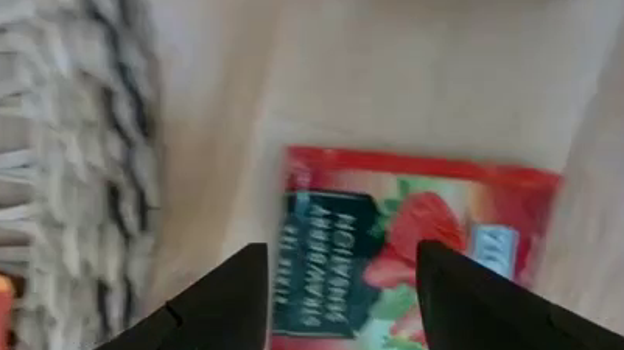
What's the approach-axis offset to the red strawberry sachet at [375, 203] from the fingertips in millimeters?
30 millimeters

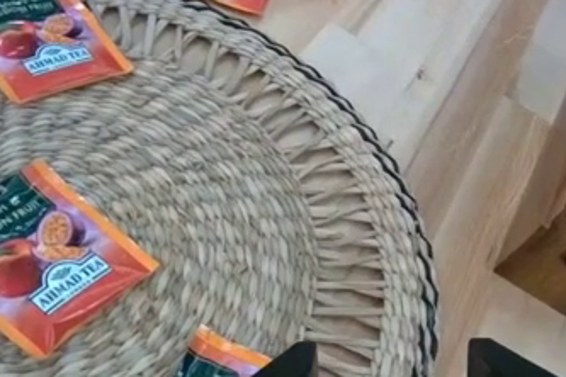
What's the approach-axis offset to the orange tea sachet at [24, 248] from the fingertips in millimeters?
120 millimeters

